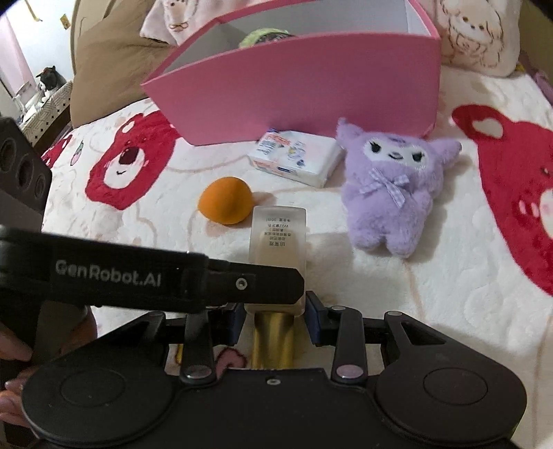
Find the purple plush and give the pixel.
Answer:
(391, 187)
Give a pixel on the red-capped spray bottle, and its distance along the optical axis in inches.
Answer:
I don't see any red-capped spray bottle in this image.
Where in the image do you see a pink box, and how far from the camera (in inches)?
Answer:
(304, 90), 7.2 inches
